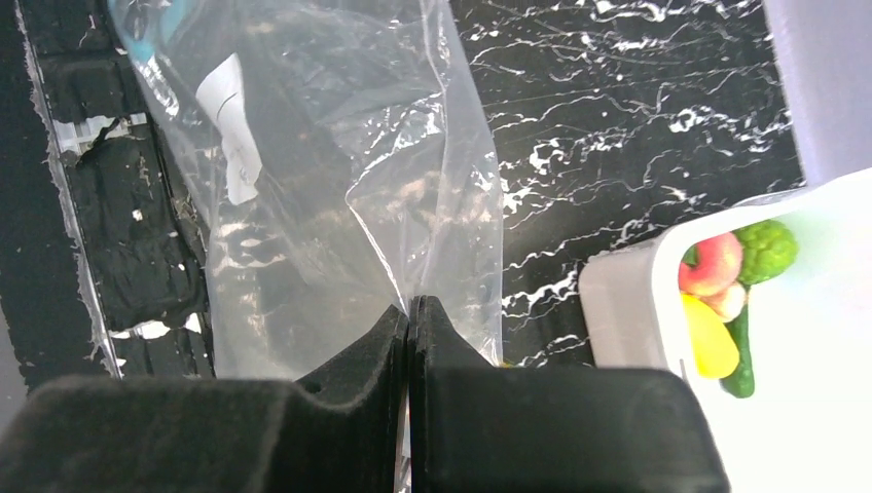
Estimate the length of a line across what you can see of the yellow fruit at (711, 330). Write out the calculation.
True span: about 7.9 cm
Opposite edges: (705, 304), (722, 377)
Span in the image = sqrt((722 - 705)^2 + (377 - 304)^2) = 75 px
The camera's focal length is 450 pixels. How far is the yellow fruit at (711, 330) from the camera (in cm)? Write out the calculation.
Distance = focal length * true span / span in the image = 450 * 7.9 / 75 = 47.4 cm
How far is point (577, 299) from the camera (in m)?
0.454
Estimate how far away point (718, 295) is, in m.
0.466
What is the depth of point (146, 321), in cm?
33.7
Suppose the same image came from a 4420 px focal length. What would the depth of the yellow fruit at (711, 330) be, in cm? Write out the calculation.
Distance = focal length * true span / span in the image = 4420 * 7.9 / 75 = 465.6 cm
